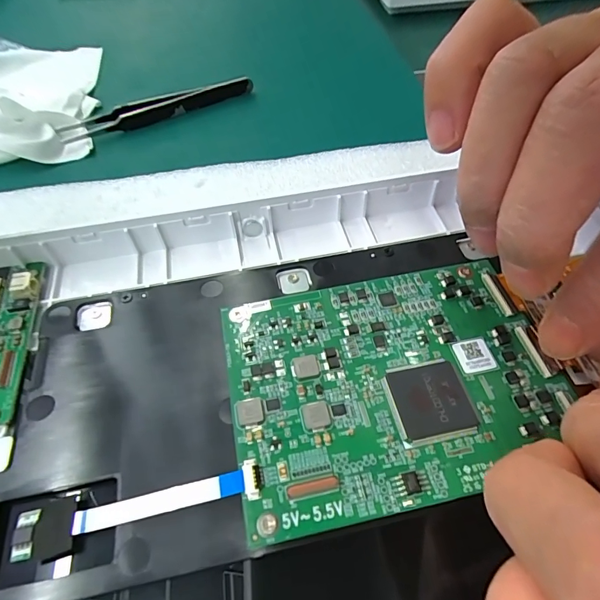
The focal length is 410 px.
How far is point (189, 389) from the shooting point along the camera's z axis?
0.126 m

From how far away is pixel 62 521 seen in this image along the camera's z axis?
10.3cm

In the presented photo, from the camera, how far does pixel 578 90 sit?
0.083 metres

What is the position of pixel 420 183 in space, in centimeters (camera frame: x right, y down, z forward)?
(4.9, -4.7, 16.7)

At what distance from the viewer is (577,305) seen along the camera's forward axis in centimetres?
10.8

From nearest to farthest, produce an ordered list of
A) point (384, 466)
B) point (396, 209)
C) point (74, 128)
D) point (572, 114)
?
point (572, 114) < point (384, 466) < point (396, 209) < point (74, 128)

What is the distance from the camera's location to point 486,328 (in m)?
0.129

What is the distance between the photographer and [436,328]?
0.129m

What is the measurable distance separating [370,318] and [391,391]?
25mm

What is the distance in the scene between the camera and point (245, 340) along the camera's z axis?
0.420ft

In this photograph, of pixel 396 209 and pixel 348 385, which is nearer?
pixel 348 385

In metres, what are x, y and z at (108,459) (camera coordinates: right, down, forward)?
(-0.052, 0.044, 0.113)

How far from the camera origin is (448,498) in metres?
0.100

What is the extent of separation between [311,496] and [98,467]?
0.058 metres

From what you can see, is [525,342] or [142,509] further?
[525,342]

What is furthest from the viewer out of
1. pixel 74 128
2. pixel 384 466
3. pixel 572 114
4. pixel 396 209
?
pixel 74 128

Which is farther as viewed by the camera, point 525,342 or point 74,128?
point 74,128

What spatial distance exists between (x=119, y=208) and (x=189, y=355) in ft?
0.308

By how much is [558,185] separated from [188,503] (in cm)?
11.3

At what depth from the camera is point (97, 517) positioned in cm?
10.3

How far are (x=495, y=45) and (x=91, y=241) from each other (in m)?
0.146

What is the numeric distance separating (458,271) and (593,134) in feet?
0.210

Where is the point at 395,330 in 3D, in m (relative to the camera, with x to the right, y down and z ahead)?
(0.030, 0.009, 0.129)
